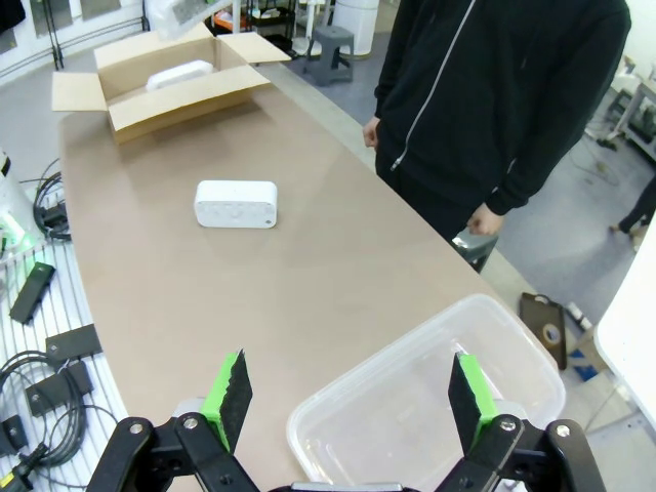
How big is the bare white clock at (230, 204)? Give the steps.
Real size ~ 13.7 cm
Edge pixels: (194, 204), (277, 204)
Size in the image = 277 - 194 = 83 px
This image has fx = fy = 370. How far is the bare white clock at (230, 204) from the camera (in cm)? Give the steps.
Distance = focal length * real size / size in the image = 370 * 13.7 / 83 = 61.1 cm
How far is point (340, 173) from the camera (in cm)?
74.9
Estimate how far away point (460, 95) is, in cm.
64.9
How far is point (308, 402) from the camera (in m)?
0.37
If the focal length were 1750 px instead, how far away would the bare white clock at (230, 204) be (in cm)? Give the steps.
Distance = focal length * real size / size in the image = 1750 * 13.7 / 83 = 288.9 cm
